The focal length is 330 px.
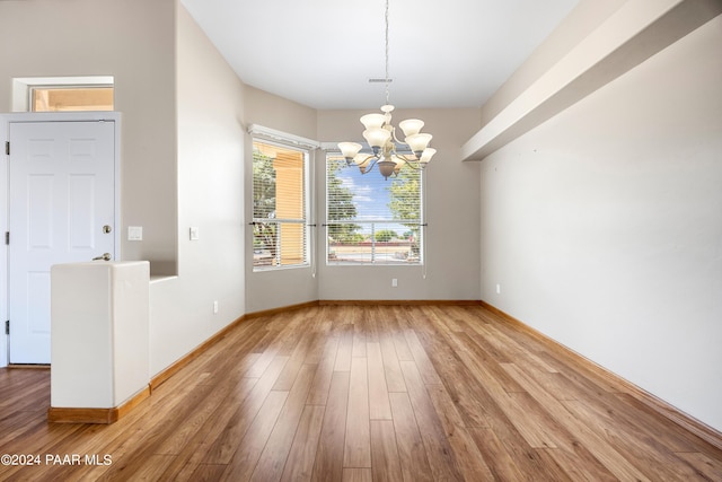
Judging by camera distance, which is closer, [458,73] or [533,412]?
[533,412]

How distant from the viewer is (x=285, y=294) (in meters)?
4.76

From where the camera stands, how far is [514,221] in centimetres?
411

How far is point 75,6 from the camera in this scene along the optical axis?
2756 mm

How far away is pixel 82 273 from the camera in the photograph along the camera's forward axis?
1.96 metres

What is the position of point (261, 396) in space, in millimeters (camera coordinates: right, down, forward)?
(-677, 1056, 2262)

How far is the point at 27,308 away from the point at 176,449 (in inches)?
86.2

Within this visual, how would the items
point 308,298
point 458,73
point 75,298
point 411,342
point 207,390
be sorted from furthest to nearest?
1. point 308,298
2. point 458,73
3. point 411,342
4. point 207,390
5. point 75,298

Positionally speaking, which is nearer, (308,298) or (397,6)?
(397,6)

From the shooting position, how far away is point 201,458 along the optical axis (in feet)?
5.36

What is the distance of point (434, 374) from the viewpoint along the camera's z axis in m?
2.63

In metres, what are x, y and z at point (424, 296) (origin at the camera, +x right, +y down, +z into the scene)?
(1.00, 0.87, 5.24)

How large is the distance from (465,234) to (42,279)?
4937mm

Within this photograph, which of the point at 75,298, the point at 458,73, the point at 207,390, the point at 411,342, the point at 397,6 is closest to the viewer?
the point at 75,298

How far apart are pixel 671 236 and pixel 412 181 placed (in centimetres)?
349

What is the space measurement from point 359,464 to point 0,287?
329 cm

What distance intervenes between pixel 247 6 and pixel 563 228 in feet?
11.4

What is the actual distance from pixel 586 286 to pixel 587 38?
1.89 metres

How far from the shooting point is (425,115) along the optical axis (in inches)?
204

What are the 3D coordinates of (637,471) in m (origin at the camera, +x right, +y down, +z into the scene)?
(1.29, 1.07, 1.55)

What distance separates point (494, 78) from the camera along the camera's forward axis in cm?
419

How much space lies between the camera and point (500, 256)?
14.9 feet
